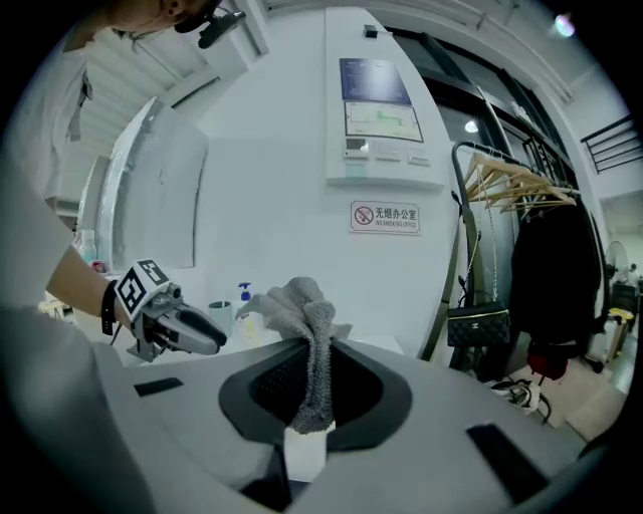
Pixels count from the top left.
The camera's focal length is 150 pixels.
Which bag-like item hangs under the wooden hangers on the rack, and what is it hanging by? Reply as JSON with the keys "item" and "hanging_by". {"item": "black quilted handbag", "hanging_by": "chain strap"}
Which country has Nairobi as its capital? Kenya
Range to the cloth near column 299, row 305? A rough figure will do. 12 cm from the camera.
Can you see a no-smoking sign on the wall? Yes, there is one.
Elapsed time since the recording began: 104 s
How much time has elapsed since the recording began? 104 s
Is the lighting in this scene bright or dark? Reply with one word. Bright
